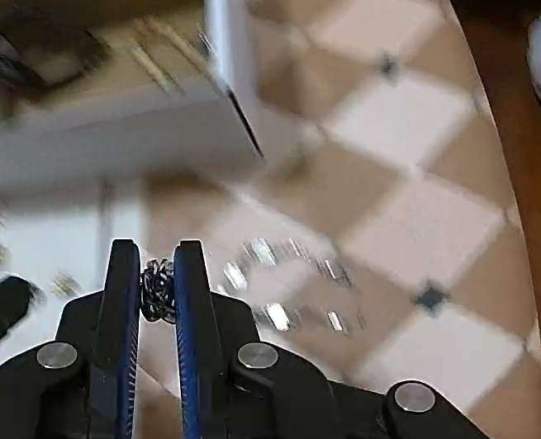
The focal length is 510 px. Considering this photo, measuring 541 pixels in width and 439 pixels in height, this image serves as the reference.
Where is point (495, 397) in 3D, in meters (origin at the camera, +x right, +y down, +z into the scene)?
(0.102, 0.081, 0.201)

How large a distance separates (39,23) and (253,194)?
0.187 meters

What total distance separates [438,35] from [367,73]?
0.048m

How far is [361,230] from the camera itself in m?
0.237

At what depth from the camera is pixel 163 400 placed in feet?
0.750

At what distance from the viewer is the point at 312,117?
259 mm

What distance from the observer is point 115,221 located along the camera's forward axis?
26.3 cm

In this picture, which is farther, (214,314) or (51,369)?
(214,314)

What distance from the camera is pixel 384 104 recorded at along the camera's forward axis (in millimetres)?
253

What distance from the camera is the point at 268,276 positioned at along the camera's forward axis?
239 millimetres

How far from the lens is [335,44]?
0.884 ft

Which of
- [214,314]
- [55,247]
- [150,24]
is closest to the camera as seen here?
[214,314]

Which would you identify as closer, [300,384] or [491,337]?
[300,384]

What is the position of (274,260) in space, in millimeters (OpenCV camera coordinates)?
(2, 19, 241)

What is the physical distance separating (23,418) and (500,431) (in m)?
0.203

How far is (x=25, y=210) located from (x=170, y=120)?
0.411 ft

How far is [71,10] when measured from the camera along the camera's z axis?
28.7 centimetres

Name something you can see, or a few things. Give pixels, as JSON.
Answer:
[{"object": "silver chain", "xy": [156, 289]}]
